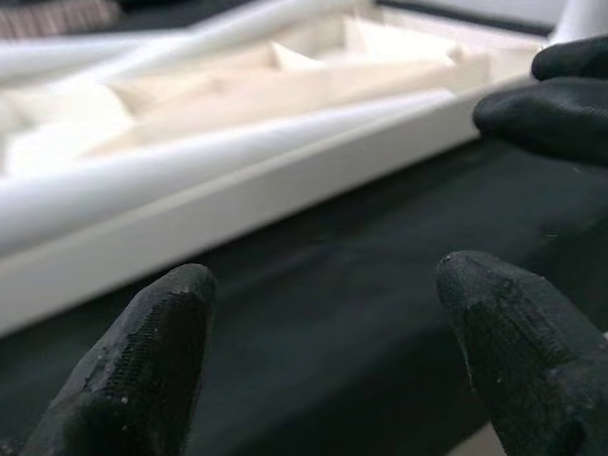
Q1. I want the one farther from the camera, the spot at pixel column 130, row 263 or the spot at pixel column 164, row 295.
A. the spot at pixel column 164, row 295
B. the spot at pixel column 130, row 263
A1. B

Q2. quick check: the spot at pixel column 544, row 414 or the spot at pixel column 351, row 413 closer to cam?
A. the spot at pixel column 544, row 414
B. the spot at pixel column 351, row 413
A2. A

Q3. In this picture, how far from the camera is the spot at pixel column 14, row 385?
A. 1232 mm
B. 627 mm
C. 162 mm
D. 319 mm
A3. C

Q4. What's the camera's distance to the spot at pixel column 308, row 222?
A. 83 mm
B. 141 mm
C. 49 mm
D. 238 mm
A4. D

